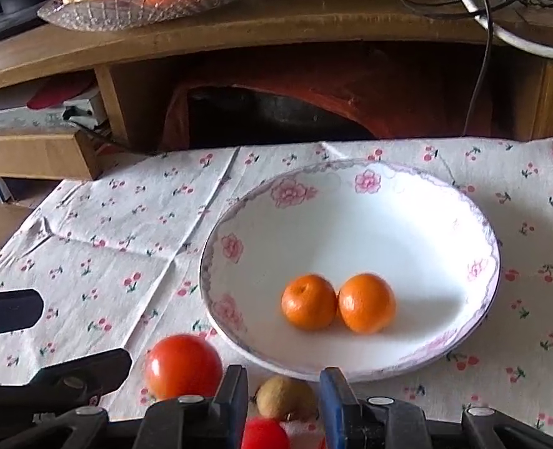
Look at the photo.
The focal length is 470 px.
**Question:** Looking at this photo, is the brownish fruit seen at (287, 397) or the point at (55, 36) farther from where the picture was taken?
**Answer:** point at (55, 36)

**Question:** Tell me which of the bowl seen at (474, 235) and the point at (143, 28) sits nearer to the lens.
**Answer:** bowl seen at (474, 235)

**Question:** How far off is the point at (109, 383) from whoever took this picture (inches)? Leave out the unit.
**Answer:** 6.4

